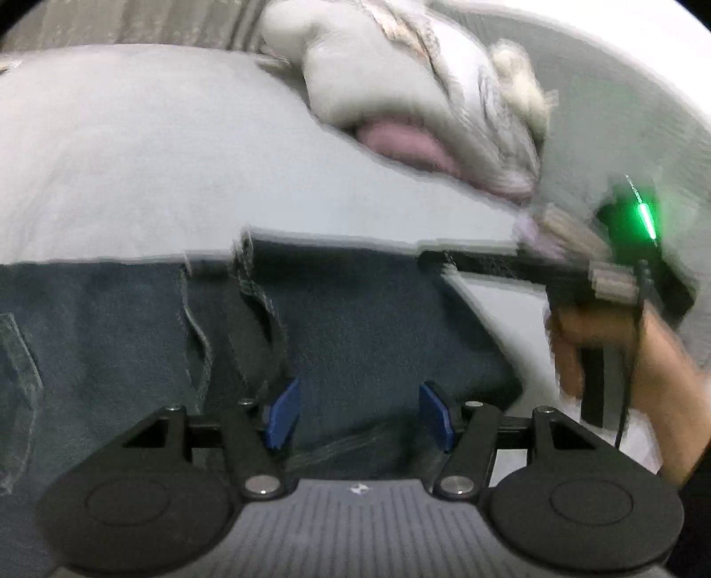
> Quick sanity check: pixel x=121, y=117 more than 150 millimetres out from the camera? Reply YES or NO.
YES
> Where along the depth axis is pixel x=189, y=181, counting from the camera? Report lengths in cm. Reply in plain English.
From where the picture was taken, pixel x=189, y=181 is about 30.5 centimetres away.
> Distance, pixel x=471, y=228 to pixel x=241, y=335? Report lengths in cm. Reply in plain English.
The segment joining pixel x=471, y=228 and pixel x=241, y=335 has a length of 47.0 centimetres.
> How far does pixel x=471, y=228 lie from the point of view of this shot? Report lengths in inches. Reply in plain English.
Pixel x=471, y=228 lies at roughly 20.8 inches from the camera.
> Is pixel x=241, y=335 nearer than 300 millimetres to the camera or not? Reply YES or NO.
YES
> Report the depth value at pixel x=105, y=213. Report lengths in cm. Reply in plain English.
Pixel x=105, y=213 is at a depth of 22.5 centimetres.
